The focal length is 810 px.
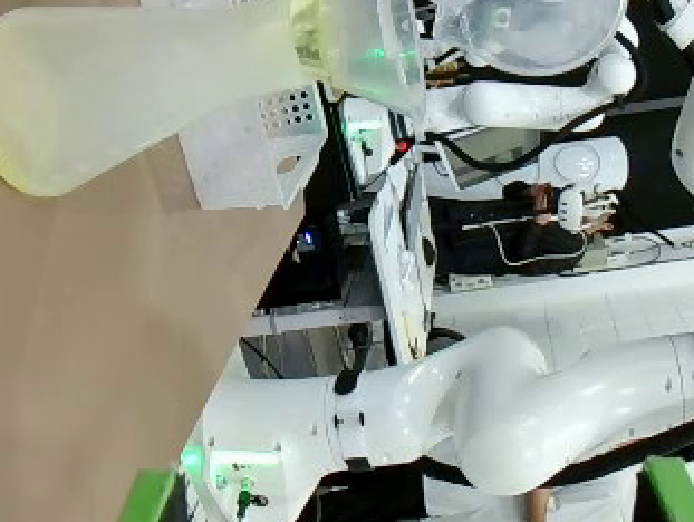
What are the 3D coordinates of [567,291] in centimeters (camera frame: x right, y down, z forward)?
(137.2, 18.9, 490.6)

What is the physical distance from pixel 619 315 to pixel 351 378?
12.939 feet

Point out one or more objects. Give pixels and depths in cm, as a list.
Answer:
- flask [132, 90]: 37.0 cm

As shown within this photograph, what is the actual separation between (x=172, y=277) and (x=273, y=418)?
33.7cm

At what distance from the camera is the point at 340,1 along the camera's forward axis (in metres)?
0.340

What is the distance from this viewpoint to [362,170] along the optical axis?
6.561 feet

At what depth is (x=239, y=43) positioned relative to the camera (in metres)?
0.360

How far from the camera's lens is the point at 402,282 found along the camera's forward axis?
7.431 ft

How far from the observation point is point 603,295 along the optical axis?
4.738m

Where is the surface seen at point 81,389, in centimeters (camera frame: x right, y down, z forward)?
(-15.3, 7.3, 44.3)

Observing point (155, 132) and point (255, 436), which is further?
point (255, 436)

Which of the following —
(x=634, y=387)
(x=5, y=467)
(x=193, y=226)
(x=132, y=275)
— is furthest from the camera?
(x=634, y=387)

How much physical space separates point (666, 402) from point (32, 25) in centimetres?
68.7

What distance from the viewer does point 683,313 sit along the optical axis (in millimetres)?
4374

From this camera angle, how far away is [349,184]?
200.3 cm

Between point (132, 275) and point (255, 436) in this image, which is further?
point (255, 436)

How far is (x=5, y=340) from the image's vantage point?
38.0 cm

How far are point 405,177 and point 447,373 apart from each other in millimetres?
1682
